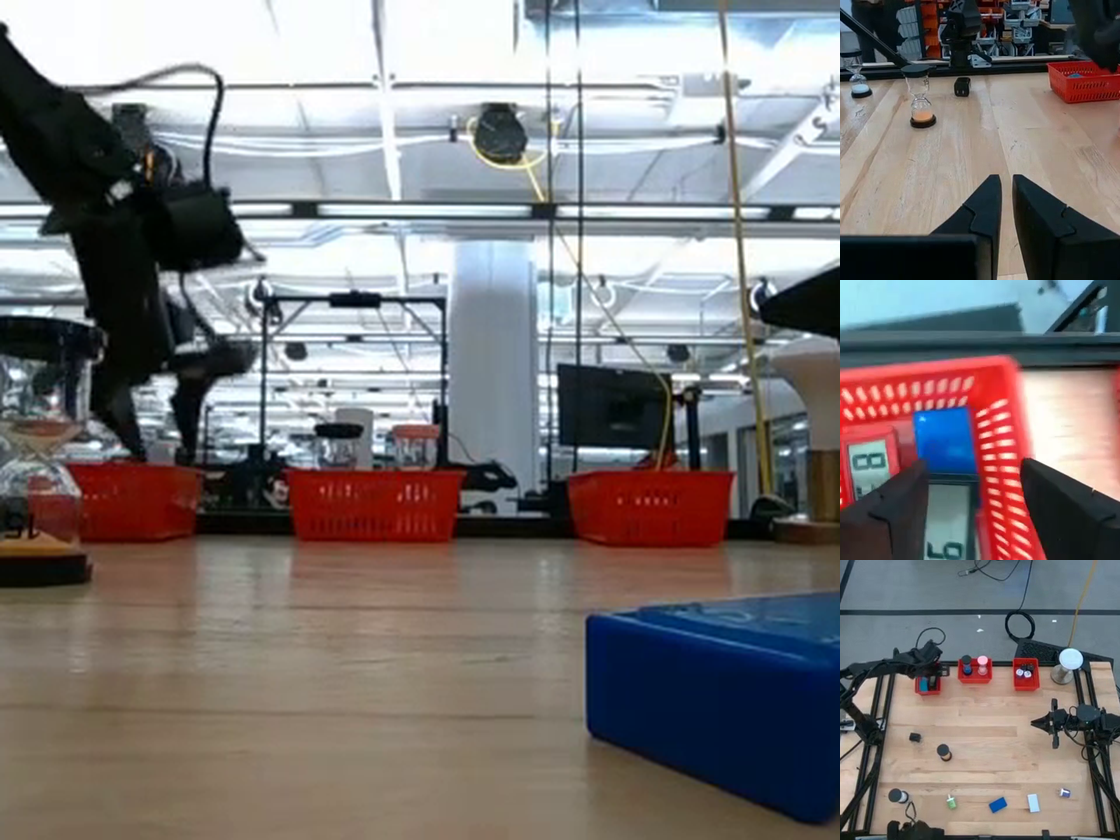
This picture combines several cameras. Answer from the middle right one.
The blue block near <944, 439> lies at roughly 6 in from the camera.
